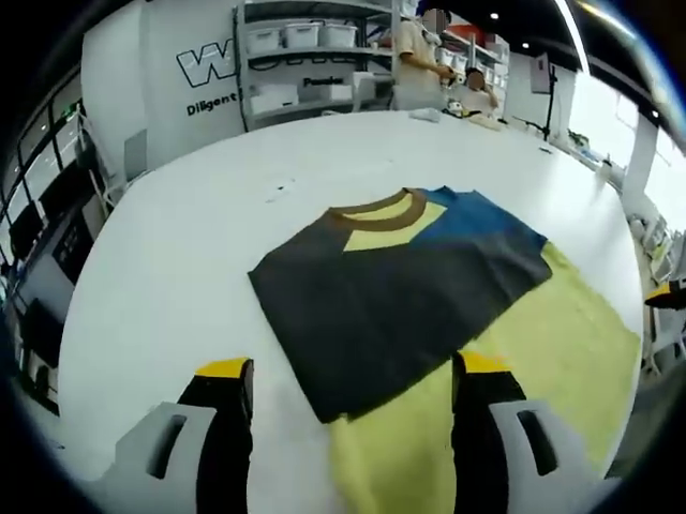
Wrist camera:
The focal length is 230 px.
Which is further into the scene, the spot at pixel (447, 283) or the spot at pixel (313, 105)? the spot at pixel (313, 105)
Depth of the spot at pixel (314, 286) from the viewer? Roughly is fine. 19 cm
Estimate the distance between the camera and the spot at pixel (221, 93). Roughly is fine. 156 cm
